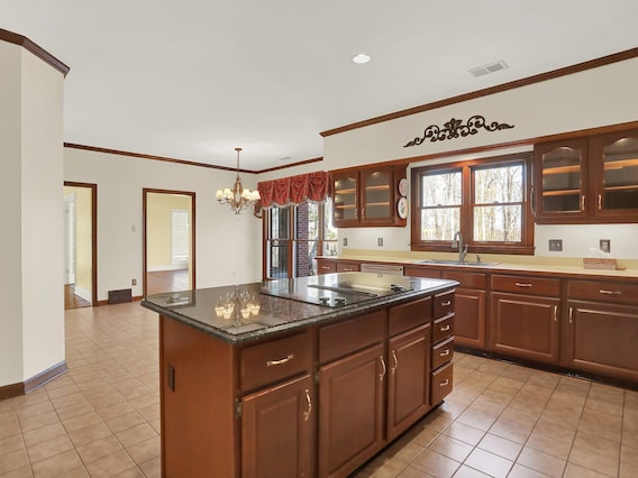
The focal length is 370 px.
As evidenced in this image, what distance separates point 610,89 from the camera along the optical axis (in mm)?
3199

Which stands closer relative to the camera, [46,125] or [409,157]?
[46,125]

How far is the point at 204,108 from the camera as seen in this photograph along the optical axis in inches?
166

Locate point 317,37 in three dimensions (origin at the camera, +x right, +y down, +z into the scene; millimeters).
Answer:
(-16, -1487, 2742)

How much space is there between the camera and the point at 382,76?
11.3 ft

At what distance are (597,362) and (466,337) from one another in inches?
40.9

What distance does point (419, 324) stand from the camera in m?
2.33

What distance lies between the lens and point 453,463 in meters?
2.05

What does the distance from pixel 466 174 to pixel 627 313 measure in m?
2.02

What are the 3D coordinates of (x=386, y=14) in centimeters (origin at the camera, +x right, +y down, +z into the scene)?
(45, -149, 247)

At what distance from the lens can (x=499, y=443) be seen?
89.1 inches

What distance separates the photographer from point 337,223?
17.4ft

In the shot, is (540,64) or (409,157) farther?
(409,157)

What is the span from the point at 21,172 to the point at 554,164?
4.55 meters

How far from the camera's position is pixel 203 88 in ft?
11.9

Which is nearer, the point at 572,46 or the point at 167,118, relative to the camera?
the point at 572,46

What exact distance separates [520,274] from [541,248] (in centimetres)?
61

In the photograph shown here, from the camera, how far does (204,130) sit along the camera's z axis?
507 centimetres

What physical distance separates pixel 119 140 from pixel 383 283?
496 centimetres

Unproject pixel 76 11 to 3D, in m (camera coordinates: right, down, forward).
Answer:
(-1.59, -1.49, 2.38)

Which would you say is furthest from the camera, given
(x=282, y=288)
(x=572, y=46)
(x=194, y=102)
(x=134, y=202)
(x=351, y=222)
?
(x=134, y=202)

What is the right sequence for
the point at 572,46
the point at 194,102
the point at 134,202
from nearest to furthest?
the point at 572,46 < the point at 194,102 < the point at 134,202

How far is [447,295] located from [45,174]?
3.32m
